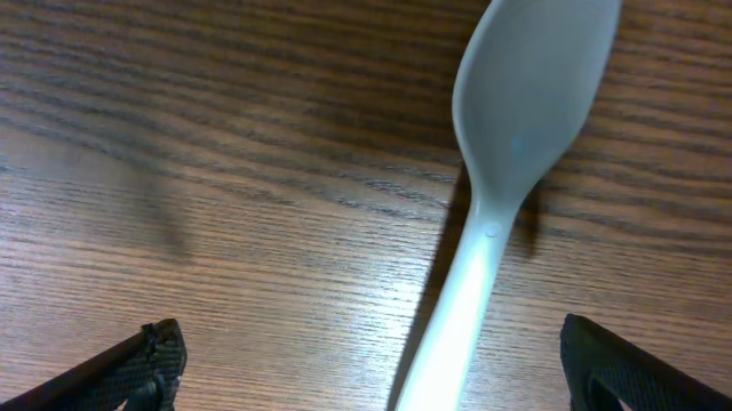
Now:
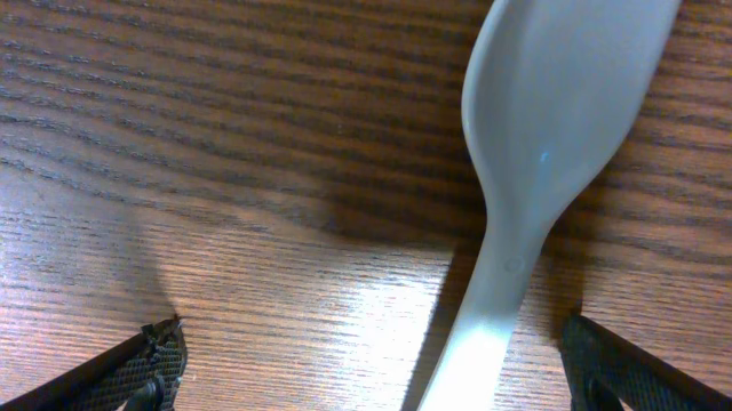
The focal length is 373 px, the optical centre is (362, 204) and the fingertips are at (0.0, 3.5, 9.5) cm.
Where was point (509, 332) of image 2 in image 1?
[489, 290]
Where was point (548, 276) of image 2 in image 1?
[524, 246]
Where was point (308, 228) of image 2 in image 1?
[327, 202]
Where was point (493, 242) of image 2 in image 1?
[476, 213]
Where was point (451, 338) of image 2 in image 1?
[441, 297]
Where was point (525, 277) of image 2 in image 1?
[502, 241]
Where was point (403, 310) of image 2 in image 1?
[403, 273]
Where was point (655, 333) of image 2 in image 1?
[611, 296]
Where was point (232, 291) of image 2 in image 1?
[262, 255]
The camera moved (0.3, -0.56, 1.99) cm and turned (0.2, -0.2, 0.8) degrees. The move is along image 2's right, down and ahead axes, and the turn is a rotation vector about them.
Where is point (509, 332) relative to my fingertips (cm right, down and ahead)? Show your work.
Match in image 1: (489, 290)
Lens distortion: small
Corrected for the turn = (489, 290) rotated by (-0.2, 0.2, -0.8) degrees = (492, 290)
Parallax in y = 290 − 332 = -42 px
Pixels from centre = 290 − 204 = 86 px
Depth = (focal length × move down − pixels from centre × move ahead) ÷ parallax = (373 × (-0.56) − 86 × 1.99) ÷ (-42) = (-208.88 − 171.14) ÷ (-42) = -380.02 ÷ (-42) = 9.0 cm
Right of the camera = (x − centre x) × depth ÷ focal length = (509 − 362) × 9.0 ÷ 373 = 3.5 cm
Down from the camera = (y − centre y) × depth ÷ focal length = (332 − 204) × 9.0 ÷ 373 = 3.1 cm
From the fingertips = (right, down, depth) − fingertips = (3.5, 3.1, 9.0) − (0.0, 3.5, 9.5) = (3.5, -0.4, -0.5) cm
If I closed now, would that point be between the fingertips? maybe
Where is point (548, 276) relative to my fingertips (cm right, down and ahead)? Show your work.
Match in image 1: (524, 246)
Lens distortion: small
Corrected for the turn = (524, 246) rotated by (-0.2, 0.2, -0.8) degrees = (526, 245)
Parallax in y = 245 − 276 = -31 px
Pixels from centre = 245 − 204 = 41 px
Depth = (focal length × move down − pixels from centre × move ahead) ÷ parallax = (373 × (-0.56) − 41 × 1.99) ÷ (-31) = (-208.88 − 81.59) ÷ (-31) = -290.47 ÷ (-31) = 9.4 cm
Right of the camera = (x − centre x) × depth ÷ focal length = (548 − 362) × 9.4 ÷ 373 = 4.7 cm
Down from the camera = (y − centre y) × depth ÷ focal length = (276 − 204) × 9.4 ÷ 373 = 1.8 cm
From the fingertips = (right, down, depth) − fingertips = (4.7, 1.8, 9.4) − (0.0, 3.5, 9.5) = (4.7, -1.7, -0.1) cm
If I closed now, would that point be between the fingertips? maybe
